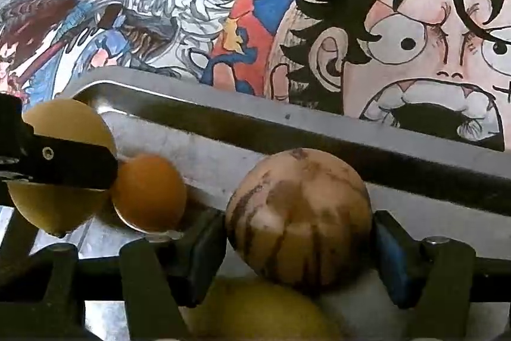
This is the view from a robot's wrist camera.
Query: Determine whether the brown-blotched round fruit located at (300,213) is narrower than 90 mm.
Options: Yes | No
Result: Yes
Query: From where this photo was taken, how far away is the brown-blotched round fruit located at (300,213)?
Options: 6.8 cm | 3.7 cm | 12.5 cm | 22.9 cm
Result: 12.5 cm
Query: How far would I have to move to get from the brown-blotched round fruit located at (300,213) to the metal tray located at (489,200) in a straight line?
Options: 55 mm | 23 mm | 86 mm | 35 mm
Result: 86 mm
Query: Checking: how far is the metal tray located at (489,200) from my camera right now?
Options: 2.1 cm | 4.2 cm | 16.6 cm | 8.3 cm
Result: 16.6 cm
